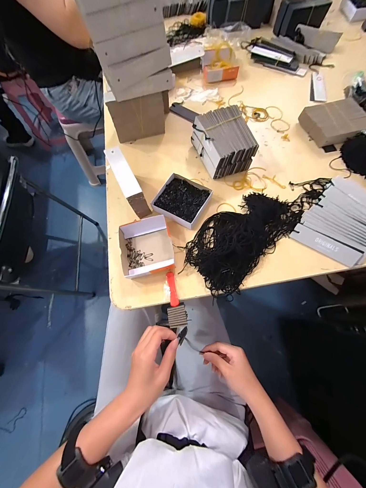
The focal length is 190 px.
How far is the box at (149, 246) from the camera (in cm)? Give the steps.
Edges: (135, 221), (149, 274)
Real size ≈ 11.3 cm
Size in the image = √((149 − 135)² + (274 − 221)²) = 55 px
Depth = focal length × real size ÷ size in the image = 190 × 11.3 ÷ 55 = 39.0 cm
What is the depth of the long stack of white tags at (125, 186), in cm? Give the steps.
Edges: (110, 148), (145, 217)
Real size ≈ 16.3 cm
Size in the image = √((145 − 110)² + (217 − 148)²) = 77 px
Depth = focal length × real size ÷ size in the image = 190 × 16.3 ÷ 77 = 40.2 cm
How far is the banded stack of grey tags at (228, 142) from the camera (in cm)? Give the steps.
Edges: (208, 111), (240, 172)
Real size ≈ 16.2 cm
Size in the image = √((240 − 208)² + (172 − 111)²) = 69 px
Depth = focal length × real size ÷ size in the image = 190 × 16.2 ÷ 69 = 44.6 cm
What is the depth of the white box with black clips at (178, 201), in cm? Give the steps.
Edges: (161, 188), (202, 210)
Real size ≈ 10.6 cm
Size in the image = √((202 − 161)² + (210 − 188)²) = 47 px
Depth = focal length × real size ÷ size in the image = 190 × 10.6 ÷ 47 = 42.9 cm
